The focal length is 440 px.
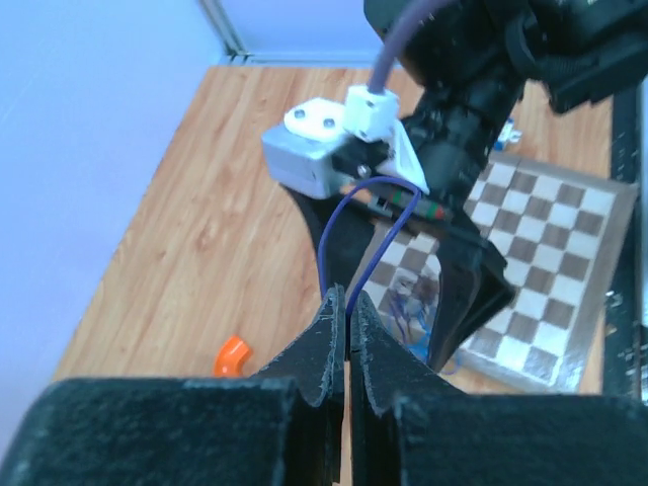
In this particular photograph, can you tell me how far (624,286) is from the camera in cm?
49.3

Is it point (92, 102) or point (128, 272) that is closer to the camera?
point (92, 102)

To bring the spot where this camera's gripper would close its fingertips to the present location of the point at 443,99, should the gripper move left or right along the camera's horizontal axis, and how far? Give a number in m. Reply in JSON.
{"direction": "right", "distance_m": 0.064}

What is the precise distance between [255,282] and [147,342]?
0.573 ft

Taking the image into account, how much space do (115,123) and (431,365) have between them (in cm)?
62.9

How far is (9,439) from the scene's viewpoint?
606 mm

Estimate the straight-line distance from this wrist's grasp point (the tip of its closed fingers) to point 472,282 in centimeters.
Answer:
9.8

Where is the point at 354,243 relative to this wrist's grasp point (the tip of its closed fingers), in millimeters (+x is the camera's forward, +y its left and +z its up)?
(179, -15, 18)

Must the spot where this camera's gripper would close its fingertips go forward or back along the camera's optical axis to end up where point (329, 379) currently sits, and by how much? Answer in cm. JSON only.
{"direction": "back", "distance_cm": 7.2}

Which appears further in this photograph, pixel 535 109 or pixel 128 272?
pixel 128 272

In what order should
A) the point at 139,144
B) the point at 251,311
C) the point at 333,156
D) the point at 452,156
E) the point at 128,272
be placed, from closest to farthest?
the point at 333,156 → the point at 452,156 → the point at 251,311 → the point at 128,272 → the point at 139,144

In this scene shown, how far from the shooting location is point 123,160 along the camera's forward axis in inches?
28.16

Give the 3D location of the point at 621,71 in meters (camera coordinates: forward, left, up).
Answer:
(0.226, -0.161, 0.093)

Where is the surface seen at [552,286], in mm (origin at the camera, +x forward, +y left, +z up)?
(488, -264, -50)

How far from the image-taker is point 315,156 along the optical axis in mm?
198

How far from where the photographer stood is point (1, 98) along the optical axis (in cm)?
54.3

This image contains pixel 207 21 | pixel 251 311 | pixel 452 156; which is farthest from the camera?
pixel 207 21

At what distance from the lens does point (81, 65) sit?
2.062 feet

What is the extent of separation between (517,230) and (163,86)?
2.050ft

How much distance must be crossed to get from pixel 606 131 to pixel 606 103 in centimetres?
4.9

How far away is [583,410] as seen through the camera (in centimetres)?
3.2

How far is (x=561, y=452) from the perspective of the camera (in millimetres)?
31

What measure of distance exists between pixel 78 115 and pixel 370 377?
0.690 meters

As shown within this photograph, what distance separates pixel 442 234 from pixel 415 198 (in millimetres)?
23

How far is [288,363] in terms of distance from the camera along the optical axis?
8.5 centimetres

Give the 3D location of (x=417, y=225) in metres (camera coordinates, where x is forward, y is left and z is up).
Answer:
(0.237, -0.051, 0.010)

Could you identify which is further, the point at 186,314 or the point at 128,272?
the point at 128,272
